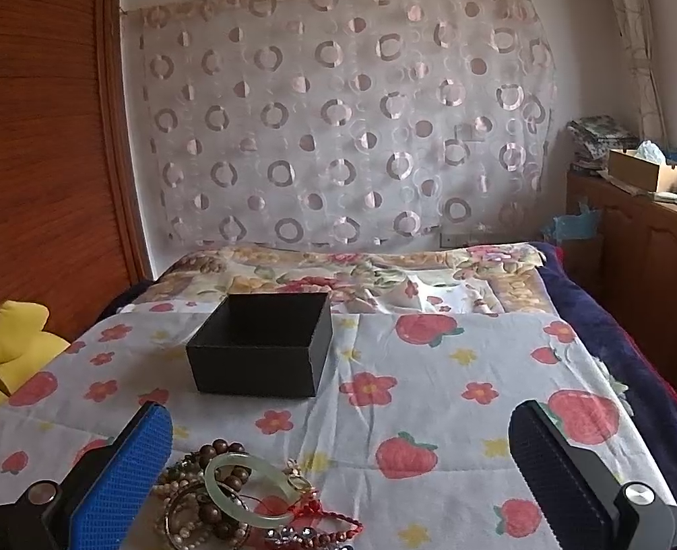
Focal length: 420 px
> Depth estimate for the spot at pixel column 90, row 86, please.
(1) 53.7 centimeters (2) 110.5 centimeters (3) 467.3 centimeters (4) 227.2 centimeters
2
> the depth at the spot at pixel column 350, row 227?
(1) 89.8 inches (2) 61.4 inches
1
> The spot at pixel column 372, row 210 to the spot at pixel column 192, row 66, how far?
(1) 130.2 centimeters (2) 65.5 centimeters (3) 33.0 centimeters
1
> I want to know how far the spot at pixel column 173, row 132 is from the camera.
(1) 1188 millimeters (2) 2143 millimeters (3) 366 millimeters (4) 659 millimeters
2
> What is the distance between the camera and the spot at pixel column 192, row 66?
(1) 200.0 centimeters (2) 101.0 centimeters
1
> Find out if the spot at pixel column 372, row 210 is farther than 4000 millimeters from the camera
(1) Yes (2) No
2
